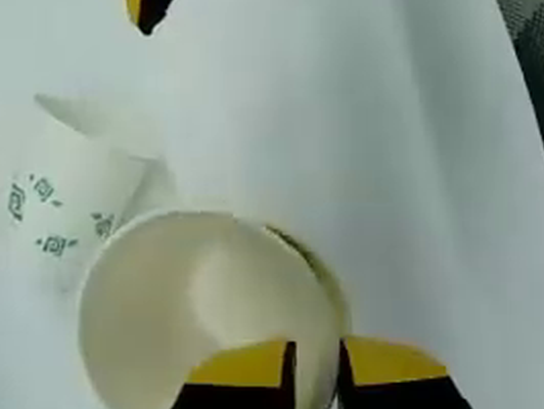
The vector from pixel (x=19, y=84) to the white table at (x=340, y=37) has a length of 8.2 inches.
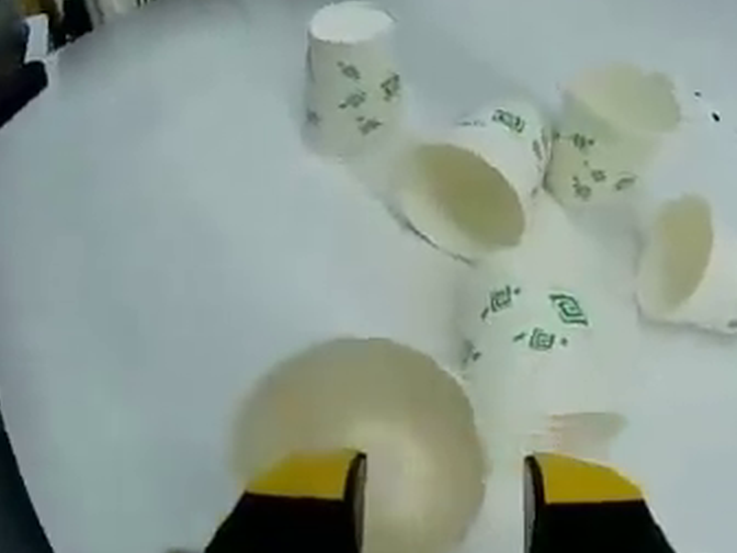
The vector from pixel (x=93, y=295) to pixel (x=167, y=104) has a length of 6.6 inches.
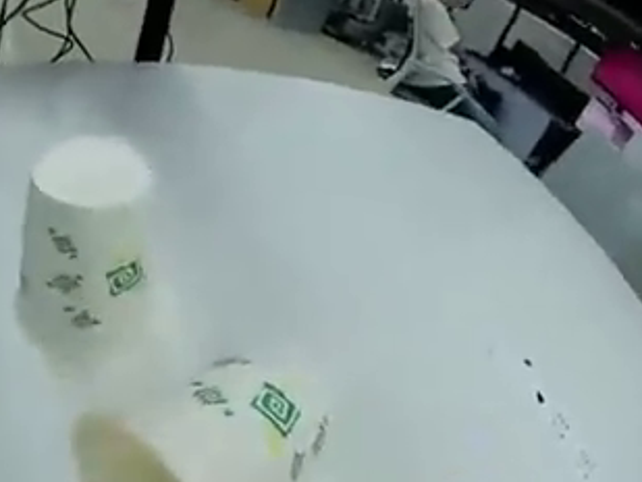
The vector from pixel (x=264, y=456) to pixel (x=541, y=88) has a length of 159.9 inches.
